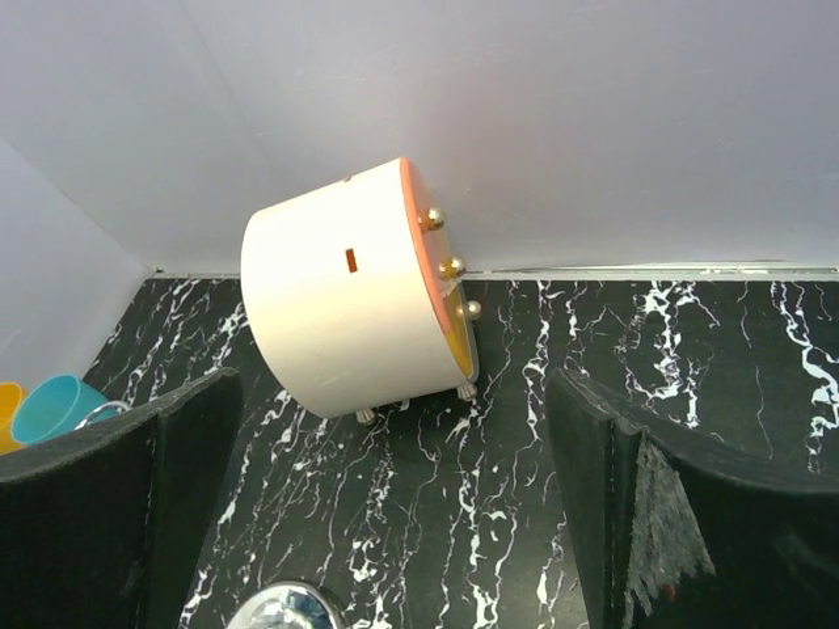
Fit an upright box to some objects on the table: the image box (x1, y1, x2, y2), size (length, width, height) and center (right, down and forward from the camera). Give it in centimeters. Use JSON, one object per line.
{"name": "white orange toy drum", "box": [241, 159, 480, 423], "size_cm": [18.3, 15.8, 25.3], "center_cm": [-3.8, 0.8, 54.1]}

